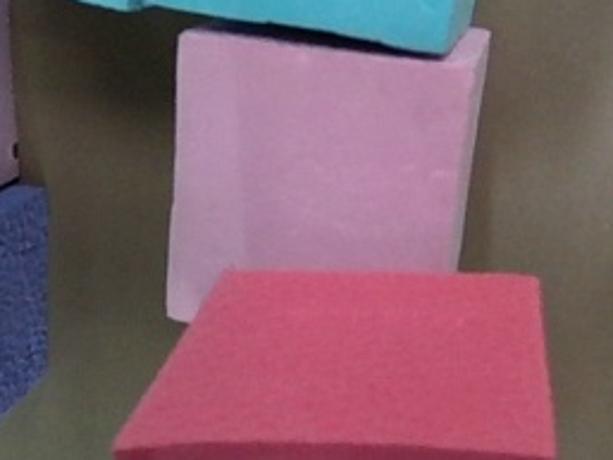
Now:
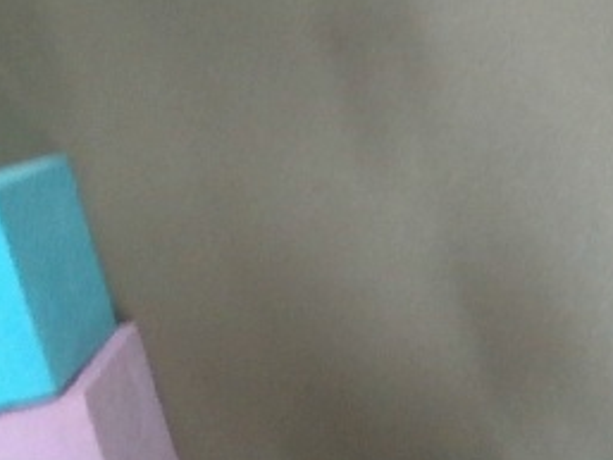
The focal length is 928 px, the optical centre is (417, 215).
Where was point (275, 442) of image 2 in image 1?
[589, 248]
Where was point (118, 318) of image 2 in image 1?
[476, 16]
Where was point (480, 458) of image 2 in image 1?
out of view
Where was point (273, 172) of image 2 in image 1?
out of view
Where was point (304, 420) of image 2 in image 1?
out of view
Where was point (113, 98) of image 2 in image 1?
out of view
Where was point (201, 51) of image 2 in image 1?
out of view
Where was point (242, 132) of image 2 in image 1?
out of view
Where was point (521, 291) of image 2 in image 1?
out of view
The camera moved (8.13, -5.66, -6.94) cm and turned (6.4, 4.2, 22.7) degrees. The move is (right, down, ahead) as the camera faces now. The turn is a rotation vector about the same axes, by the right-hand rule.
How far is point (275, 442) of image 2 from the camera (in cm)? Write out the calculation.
Match in image 1: (589, 248)
Lens distortion: small
Corrected for the turn = (589, 248) rotated by (-6.4, -4.2, -22.7) degrees = (542, 293)
Shift in x = 542 - 275 = 267 px
Pixels from centre = 542 - 417 = 125 px
Depth = (focal length · move right - pixels from centre · move ahead) / shift = (928 · 8.13 - 125 · (-6.94)) / 267 = (7544.64 - (-867.5)) / 267 = 8412.14 / 267 = 31.5 cm
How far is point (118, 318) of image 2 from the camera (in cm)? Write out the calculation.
Match in image 1: (476, 16)
Lens distortion: small
Corrected for the turn = (476, 16) rotated by (-6.4, -4.2, -22.7) degrees = (349, 126)
Shift in x = 349 - 118 = 231 px
Pixels from centre = 349 - 417 = -68 px
Depth = (focal length · move right - pixels from centre · move ahead) / shift = (928 · 8.13 - (-68) · (-6.94)) / 231 = (7544.64 - 471.92) / 231 = 7072.72 / 231 = 30.6 cm
